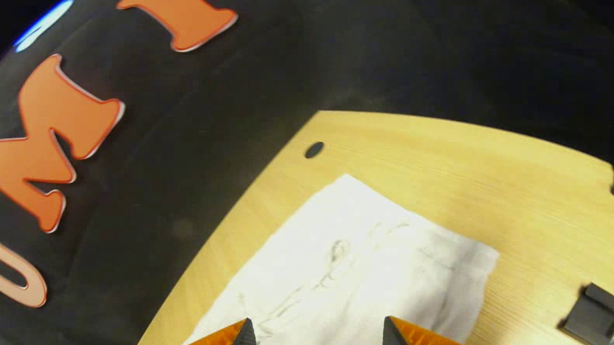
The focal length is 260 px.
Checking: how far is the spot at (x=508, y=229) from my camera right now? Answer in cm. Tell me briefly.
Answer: Close to 19.8 centimeters.
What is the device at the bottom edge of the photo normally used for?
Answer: Grasping and holding objects
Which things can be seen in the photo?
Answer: The photo shows a white cloth, a light wooden table, orange letters on a black background, and the tips of a gripper.
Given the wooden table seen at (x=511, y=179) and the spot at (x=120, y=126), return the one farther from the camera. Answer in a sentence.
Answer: My answer is the spot at (x=120, y=126).
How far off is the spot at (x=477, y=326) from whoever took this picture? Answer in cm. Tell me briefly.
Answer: 14.6 centimeters, roughly.
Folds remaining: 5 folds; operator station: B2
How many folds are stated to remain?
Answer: There are 5 folds remaining.
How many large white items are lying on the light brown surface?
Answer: There is one large white item on it.
